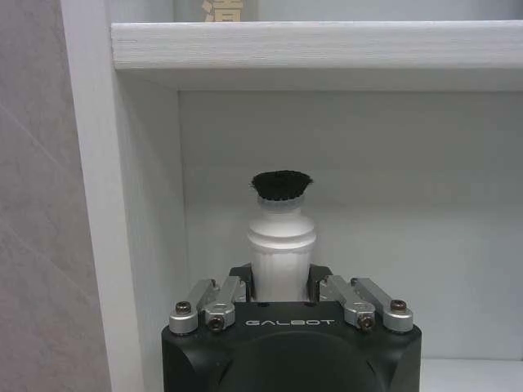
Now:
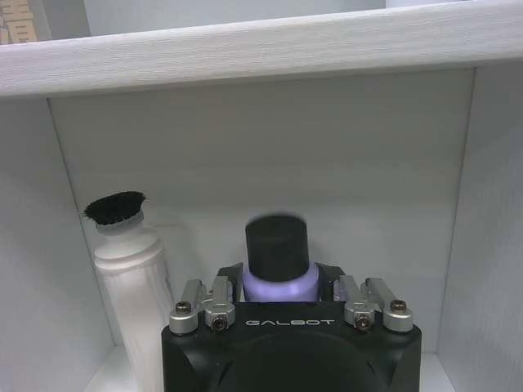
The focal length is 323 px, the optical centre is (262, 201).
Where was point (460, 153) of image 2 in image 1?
out of view
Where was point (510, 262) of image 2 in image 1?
out of view
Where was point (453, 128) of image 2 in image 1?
out of view
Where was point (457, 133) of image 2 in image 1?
out of view
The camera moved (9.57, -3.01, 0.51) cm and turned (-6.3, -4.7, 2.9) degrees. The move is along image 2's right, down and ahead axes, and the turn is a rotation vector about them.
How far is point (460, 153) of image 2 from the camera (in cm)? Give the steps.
Match in image 1: out of view, so can't triangulate
Depth ~ 19.5 cm
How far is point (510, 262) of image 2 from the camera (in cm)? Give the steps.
Match in image 1: out of view, so can't triangulate
Depth ~ 16.2 cm
